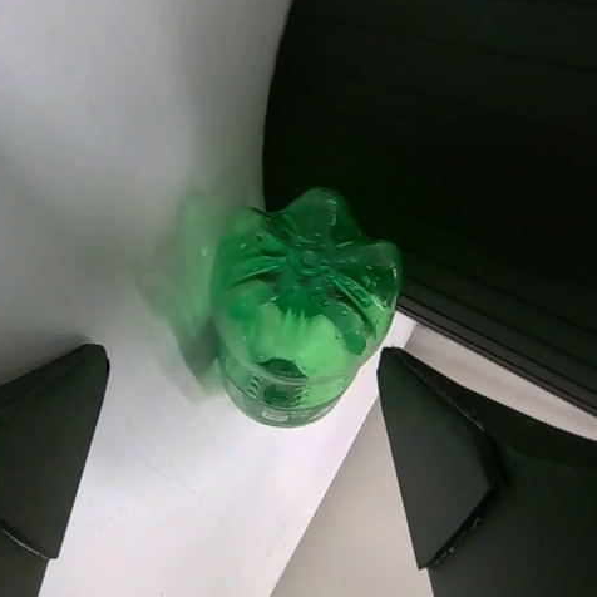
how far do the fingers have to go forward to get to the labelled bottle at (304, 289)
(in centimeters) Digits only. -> 1.2
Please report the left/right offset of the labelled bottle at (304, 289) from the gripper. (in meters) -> right 0.019
